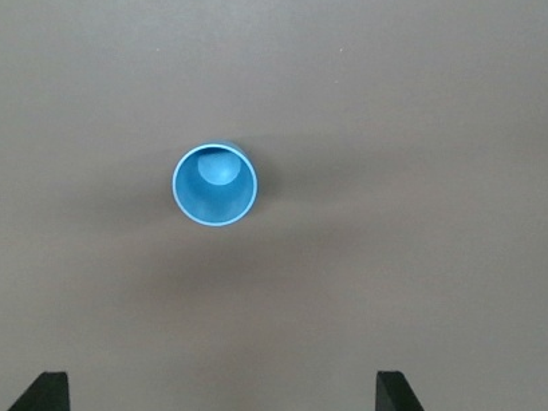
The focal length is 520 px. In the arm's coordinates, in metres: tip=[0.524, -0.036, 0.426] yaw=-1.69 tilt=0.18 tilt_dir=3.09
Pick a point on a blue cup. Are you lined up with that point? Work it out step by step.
Blue cup: pixel (216, 184)
Spot straight below the gripper: (242, 152)
Error right in the picture ≈ -0.031 m
Error up in the picture ≈ -0.047 m
Picture right, in the arm's axes = (cos(yaw), sin(yaw)) = (cos(-1.69), sin(-1.69)) = (-0.119, -0.993)
Picture up, in the arm's axes = (-sin(yaw), cos(yaw)) = (0.993, -0.119)
Move = error right * picture right + error up * picture up = -0.031 * (-0.119, -0.993) + (-0.047) * (0.993, -0.119) = (-0.043, 0.036) m
Goal = tip + move = (0.524, -0.036) + (-0.043, 0.036) = (0.481, 0.000) m
Distance to move = sqrt((-0.043)^2 + 0.036^2) = 0.056 m
Lined up (within 0.02 m)? 0.056 >= 0.02, so no
